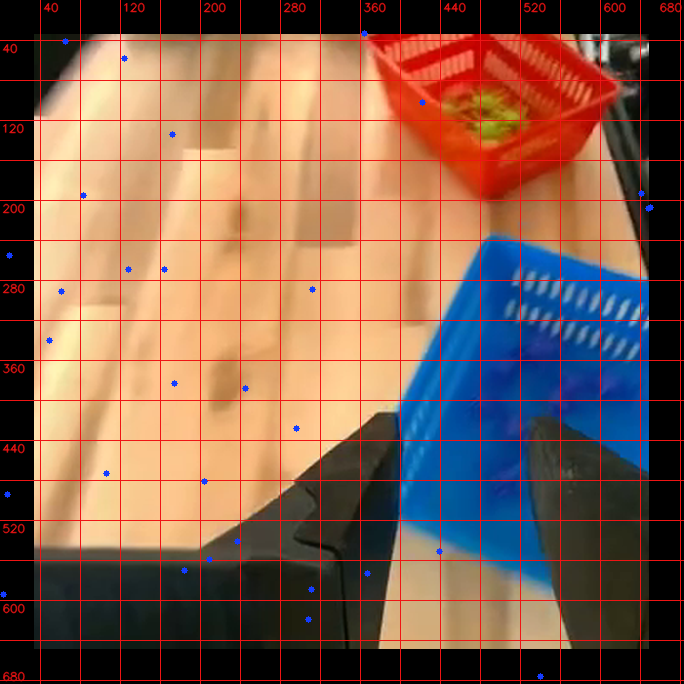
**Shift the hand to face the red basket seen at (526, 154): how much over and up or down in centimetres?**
right 6.0; up 5.0

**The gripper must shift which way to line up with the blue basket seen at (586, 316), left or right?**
right

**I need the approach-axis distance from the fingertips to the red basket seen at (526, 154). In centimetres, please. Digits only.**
28.7

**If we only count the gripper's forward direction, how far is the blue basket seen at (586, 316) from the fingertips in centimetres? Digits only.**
19.0

